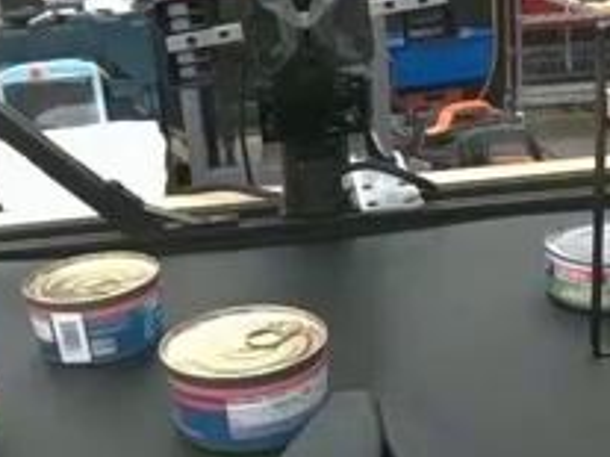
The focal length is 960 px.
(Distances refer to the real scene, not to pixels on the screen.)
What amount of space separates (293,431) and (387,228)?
315 mm

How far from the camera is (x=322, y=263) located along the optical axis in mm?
697

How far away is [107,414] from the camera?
509 mm

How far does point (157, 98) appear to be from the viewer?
9.250ft

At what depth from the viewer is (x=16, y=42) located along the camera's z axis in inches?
107.32

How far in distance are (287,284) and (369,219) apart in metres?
0.12

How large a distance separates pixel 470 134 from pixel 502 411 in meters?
1.87

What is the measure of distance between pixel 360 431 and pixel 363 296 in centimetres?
54.4

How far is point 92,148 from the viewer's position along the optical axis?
2.47 meters

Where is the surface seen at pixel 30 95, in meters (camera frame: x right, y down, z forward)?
(-0.787, -0.377, 2.739)

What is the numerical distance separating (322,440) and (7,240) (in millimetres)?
744

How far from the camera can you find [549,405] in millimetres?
476

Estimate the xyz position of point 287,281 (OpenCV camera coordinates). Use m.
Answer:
(-0.013, 0.038, 0.671)

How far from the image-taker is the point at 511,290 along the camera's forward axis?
618mm

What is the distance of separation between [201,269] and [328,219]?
112 mm

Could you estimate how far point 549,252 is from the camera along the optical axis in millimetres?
600

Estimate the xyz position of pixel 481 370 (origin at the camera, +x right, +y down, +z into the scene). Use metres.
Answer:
(0.096, 0.078, 0.520)

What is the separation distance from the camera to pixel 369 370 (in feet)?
1.75
